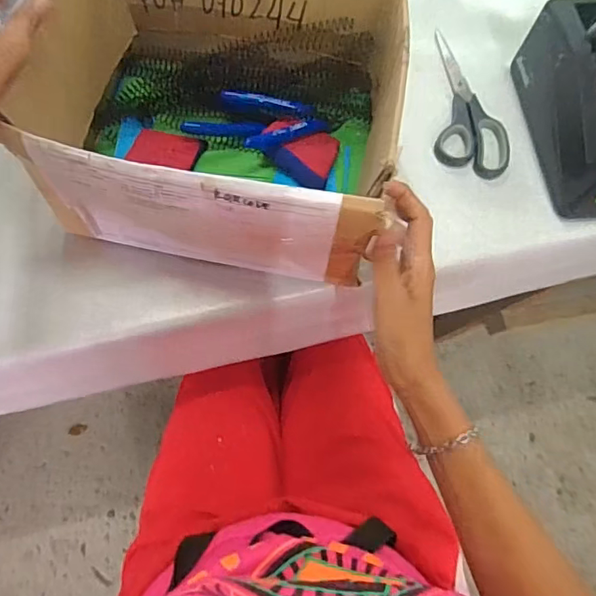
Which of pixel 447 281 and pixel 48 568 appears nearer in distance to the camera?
pixel 447 281

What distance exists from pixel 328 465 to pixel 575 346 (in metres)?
0.967

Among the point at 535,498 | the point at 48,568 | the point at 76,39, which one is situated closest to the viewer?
the point at 76,39

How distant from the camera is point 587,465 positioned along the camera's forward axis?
1.196m

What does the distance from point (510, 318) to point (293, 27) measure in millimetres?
830

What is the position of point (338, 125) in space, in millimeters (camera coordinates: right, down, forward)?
(39, -173, 499)

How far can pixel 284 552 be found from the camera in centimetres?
40.5

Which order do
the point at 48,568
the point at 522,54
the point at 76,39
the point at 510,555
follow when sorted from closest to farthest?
the point at 510,555 → the point at 76,39 → the point at 522,54 → the point at 48,568

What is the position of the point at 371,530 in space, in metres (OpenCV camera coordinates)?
(0.065, 0.210, 0.491)

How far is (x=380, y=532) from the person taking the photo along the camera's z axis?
49.4 cm

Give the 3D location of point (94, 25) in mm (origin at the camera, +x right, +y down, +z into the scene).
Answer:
(-186, -249, 434)

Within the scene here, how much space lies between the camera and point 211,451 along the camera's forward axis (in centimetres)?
59.0

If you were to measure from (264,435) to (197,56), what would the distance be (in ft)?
1.434

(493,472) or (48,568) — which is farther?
(48,568)

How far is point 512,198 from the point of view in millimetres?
516

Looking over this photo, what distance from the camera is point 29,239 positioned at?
47.3 cm

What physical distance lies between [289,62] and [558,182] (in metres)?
0.291

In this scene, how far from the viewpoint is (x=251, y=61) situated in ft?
1.711

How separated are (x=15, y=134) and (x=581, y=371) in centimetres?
132.2

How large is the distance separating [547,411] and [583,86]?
94.8cm

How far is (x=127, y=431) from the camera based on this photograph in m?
1.180

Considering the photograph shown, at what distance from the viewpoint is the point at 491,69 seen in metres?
0.567
